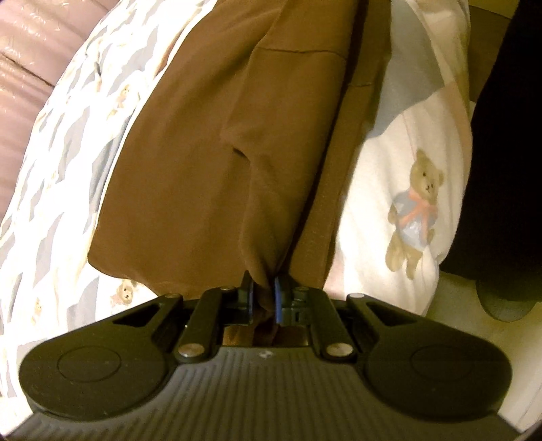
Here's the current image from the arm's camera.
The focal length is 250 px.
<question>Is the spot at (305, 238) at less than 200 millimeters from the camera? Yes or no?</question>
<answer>yes</answer>
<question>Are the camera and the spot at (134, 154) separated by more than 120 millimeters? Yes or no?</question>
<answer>yes</answer>
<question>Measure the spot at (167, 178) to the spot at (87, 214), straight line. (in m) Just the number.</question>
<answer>0.252</answer>
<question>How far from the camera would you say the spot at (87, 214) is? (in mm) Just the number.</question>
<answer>314</answer>
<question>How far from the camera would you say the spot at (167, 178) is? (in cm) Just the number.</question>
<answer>16.6</answer>
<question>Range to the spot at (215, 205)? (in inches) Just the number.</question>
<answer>5.7</answer>
